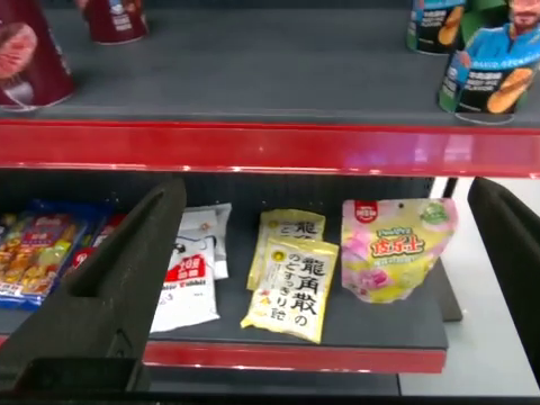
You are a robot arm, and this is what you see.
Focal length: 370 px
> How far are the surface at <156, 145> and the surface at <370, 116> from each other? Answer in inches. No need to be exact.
7
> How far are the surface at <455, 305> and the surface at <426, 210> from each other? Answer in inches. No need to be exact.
31
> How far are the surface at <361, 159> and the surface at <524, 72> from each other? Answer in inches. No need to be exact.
5
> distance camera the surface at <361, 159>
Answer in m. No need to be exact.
0.29
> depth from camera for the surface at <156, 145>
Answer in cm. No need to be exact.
31
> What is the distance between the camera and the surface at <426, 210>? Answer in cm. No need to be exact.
53
